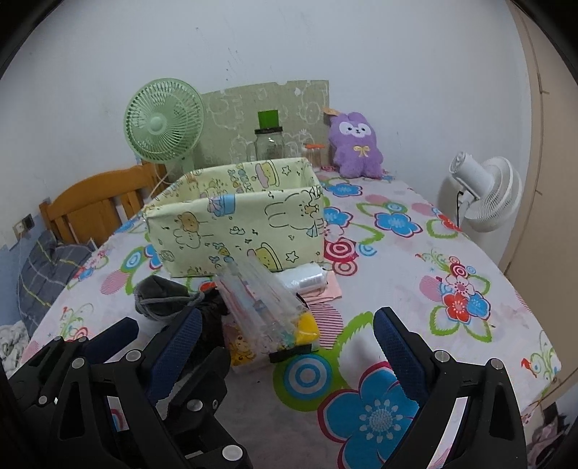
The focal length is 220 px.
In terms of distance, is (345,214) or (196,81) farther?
(196,81)

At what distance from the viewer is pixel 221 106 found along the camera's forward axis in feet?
1.820

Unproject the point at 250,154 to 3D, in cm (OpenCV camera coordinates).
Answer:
(-11.3, -28.7, 64.5)

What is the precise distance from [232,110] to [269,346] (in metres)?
0.658

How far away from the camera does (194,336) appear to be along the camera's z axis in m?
0.101

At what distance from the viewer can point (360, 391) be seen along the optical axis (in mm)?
129

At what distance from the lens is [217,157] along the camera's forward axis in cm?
64.4

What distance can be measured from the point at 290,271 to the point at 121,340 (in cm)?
15.9

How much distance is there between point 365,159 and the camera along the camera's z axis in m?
0.508

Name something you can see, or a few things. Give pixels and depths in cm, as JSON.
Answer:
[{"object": "white roll", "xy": [303, 278], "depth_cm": 20.0}, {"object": "zip bag", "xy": [267, 307], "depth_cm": 15.1}]

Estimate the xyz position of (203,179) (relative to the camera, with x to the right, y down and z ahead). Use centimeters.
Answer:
(-13.3, -10.9, 32.6)

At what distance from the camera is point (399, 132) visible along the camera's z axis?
591mm

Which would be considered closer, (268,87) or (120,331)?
(120,331)

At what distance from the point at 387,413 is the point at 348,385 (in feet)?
0.128

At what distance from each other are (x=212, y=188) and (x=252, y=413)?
1.031 ft

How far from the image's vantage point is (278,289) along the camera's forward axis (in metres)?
0.161

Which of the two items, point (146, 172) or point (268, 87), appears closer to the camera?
point (268, 87)

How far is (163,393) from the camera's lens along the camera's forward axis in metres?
0.062
